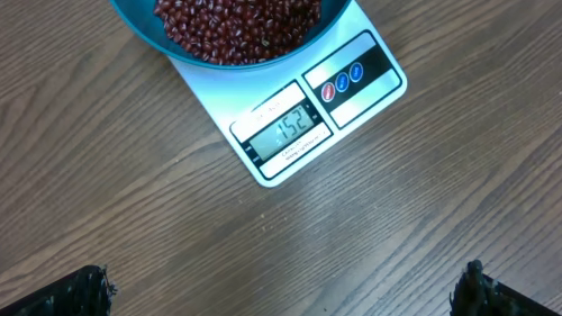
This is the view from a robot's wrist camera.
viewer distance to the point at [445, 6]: 13 in
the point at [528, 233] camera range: 12 in
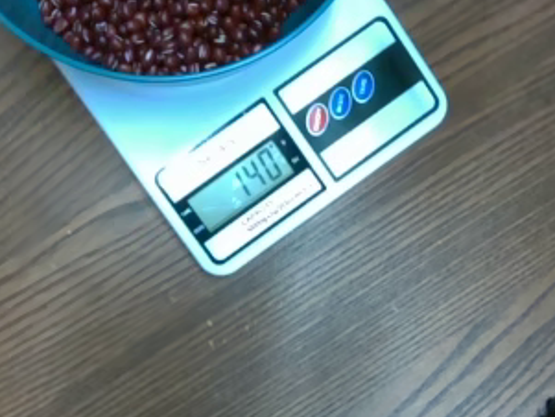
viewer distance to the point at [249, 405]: 12 in
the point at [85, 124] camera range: 12 in
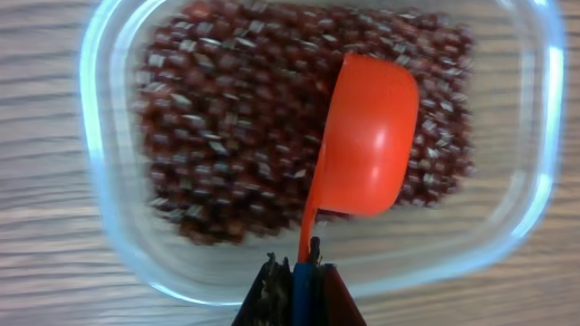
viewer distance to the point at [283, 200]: 6 in
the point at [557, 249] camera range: 9 in
